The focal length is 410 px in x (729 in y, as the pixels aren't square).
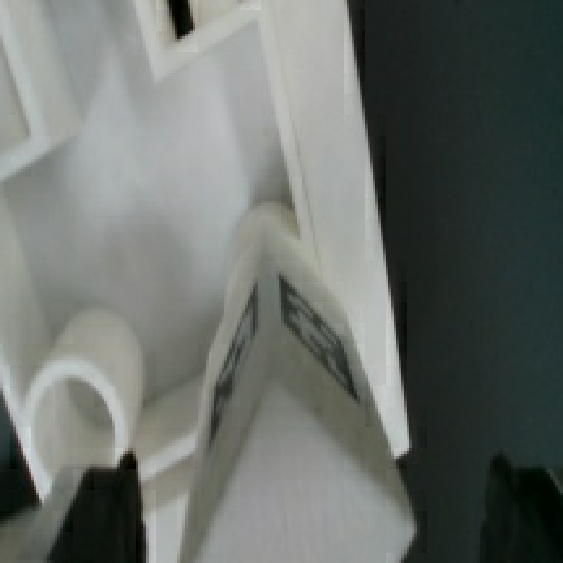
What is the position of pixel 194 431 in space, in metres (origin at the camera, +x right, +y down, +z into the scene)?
(-0.030, 0.029, 0.143)

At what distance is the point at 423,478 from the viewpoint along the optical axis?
187 mm

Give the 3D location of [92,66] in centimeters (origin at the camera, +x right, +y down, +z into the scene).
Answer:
(-6.4, -4.1, 14.0)

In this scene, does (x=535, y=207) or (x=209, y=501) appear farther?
(x=535, y=207)

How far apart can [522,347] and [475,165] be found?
0.177 feet

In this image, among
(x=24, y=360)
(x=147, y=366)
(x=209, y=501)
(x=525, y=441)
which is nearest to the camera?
(x=209, y=501)

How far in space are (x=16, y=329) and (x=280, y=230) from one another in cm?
9.0

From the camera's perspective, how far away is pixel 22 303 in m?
0.145

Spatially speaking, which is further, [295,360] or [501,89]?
[501,89]

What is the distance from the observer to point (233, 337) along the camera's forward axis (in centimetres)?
10.9

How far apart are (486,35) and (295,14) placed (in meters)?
0.079

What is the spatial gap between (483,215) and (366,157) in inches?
2.63

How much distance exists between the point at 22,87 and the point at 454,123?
5.69 inches

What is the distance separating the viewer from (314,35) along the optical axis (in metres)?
0.119

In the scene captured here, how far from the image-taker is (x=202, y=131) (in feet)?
0.484

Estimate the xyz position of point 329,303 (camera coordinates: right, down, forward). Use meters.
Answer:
(0.015, 0.004, 0.126)

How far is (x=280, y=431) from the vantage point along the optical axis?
0.070m

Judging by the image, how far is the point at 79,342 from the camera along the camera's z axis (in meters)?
0.139

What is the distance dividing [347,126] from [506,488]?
7.2 cm

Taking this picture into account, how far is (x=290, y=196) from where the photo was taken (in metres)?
0.155

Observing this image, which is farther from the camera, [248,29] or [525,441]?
[525,441]

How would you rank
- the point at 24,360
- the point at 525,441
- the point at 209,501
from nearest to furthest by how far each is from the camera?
the point at 209,501 → the point at 24,360 → the point at 525,441

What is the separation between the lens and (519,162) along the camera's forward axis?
162 millimetres
